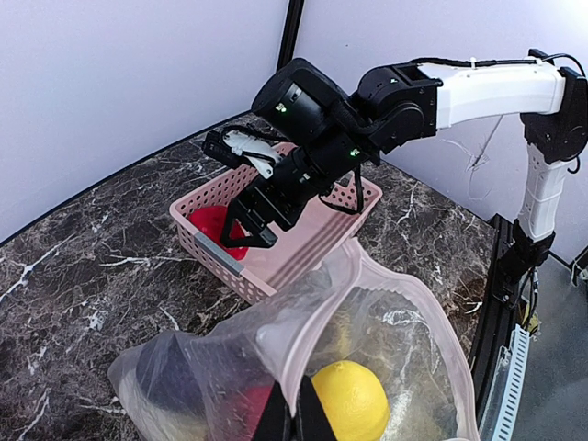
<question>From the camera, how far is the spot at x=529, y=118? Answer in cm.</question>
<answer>31.9 centimeters from the camera.</answer>
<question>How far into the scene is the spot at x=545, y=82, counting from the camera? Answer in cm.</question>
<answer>23.8 centimeters, roughly.</answer>
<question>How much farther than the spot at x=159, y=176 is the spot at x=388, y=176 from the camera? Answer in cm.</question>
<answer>The spot at x=388, y=176 is 14.1 centimeters farther back.</answer>
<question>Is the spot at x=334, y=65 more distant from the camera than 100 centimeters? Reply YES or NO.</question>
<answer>NO.</answer>
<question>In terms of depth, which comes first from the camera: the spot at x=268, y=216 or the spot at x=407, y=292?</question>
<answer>That would be the spot at x=407, y=292.</answer>
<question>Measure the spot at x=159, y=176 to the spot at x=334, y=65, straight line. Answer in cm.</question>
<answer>Straight line: 54.7 centimeters.</answer>
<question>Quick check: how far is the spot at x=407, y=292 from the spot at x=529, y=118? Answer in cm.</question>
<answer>Approximately 34.3 centimeters.</answer>
